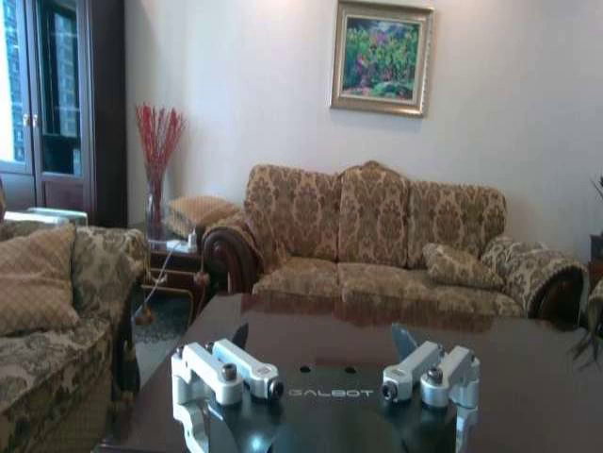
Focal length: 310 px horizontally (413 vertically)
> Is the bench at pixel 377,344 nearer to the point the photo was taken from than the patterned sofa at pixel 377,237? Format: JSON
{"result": true}
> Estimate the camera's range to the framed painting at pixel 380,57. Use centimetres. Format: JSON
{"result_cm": 256}
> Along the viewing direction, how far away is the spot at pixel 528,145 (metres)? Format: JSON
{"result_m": 2.58}
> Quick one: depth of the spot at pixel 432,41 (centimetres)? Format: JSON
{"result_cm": 254}
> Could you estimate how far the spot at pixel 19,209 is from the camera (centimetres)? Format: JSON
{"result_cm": 243}
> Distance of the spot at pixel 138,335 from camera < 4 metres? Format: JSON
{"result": true}
